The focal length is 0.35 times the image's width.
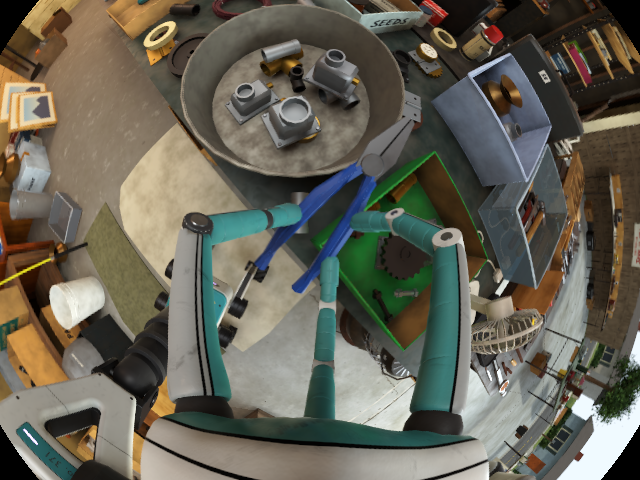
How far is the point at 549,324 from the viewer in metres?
1.93

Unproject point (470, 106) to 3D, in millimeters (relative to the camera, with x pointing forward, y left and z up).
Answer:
(395, -375, 332)

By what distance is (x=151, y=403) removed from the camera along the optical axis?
0.28 m

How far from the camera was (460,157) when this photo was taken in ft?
1.72

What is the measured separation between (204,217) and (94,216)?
167.7cm

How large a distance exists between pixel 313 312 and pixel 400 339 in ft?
2.78

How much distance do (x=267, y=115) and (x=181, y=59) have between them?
32.0 cm

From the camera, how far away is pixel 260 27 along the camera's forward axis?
336 millimetres

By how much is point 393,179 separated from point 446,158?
24.7 centimetres

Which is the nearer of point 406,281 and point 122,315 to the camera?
point 406,281

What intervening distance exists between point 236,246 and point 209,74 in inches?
35.18

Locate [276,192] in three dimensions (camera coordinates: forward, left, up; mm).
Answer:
(447, 90, 98)

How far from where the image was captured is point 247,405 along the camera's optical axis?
1207 mm

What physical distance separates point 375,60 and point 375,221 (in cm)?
47.2

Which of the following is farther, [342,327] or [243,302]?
[342,327]

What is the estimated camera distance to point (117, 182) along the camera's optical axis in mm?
952

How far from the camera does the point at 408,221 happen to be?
115 millimetres

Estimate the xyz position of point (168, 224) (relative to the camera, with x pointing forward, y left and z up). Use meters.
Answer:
(1.044, 0.846, 0.087)

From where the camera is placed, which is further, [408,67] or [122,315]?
[122,315]

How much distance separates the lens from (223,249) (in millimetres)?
1113

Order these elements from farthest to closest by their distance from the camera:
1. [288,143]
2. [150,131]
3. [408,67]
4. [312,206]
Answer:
1. [150,131]
2. [408,67]
3. [288,143]
4. [312,206]

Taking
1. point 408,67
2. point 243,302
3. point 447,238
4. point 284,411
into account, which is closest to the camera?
point 447,238

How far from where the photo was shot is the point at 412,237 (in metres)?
0.11
